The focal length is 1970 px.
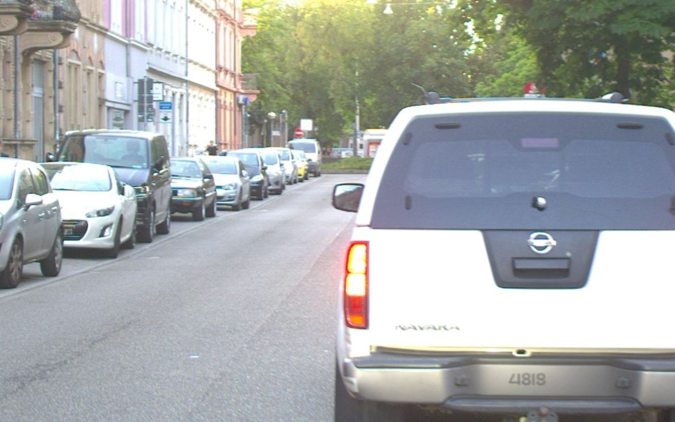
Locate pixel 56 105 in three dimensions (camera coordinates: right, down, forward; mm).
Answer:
(-7331, -2730, 51171)

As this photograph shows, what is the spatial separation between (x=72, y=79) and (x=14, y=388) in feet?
131

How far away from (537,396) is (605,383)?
0.97ft

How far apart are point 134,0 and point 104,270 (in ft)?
128

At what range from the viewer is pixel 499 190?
9240 mm

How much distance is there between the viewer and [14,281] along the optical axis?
22.5 m

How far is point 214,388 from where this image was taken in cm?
1261

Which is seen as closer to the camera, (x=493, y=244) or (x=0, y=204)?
(x=493, y=244)

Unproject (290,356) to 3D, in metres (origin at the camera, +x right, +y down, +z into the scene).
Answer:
(-0.35, 1.07, 14.48)

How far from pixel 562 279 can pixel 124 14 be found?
5405cm

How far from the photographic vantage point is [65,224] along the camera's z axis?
24078mm

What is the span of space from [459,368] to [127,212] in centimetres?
2128

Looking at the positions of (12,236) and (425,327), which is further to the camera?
(12,236)

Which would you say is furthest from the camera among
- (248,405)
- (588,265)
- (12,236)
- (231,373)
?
(12,236)

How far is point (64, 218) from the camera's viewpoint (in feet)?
78.8

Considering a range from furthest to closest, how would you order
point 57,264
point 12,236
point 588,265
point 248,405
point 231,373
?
point 57,264
point 12,236
point 231,373
point 248,405
point 588,265

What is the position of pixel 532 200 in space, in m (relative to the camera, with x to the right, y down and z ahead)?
(0.96, -0.05, 9.76)

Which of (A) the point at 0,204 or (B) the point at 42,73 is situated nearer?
(A) the point at 0,204

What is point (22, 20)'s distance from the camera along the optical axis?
41624 millimetres

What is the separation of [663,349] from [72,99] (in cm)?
4427

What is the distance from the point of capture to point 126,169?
30567 millimetres

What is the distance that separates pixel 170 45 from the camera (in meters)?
72.2

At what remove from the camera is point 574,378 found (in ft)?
27.7
